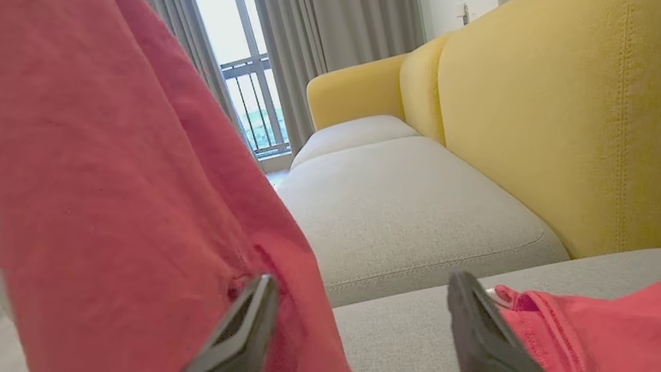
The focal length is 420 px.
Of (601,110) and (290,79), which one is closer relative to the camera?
(601,110)

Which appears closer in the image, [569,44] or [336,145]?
[569,44]

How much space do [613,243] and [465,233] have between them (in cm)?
18.9

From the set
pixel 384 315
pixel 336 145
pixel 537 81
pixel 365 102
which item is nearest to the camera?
pixel 384 315

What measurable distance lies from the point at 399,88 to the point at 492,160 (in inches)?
71.43

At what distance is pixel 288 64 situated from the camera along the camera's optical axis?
3.60 m

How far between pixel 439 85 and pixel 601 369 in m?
1.40

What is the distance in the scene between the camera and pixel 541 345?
0.23 metres

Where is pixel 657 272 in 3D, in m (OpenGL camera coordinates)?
(0.295, -0.075, -0.353)

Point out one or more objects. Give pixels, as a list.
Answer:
- hanging cloth [91,169]

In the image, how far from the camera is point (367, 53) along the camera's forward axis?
3535 millimetres

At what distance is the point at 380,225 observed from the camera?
66.9 cm

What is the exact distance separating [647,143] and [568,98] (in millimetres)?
122

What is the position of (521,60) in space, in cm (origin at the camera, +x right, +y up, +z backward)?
(31.3, 20.4, -71.0)

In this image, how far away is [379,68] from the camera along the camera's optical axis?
270.8 centimetres

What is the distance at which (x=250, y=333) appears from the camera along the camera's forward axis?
8.5 centimetres

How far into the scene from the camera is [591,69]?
1.660 ft

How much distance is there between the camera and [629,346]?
0.21m
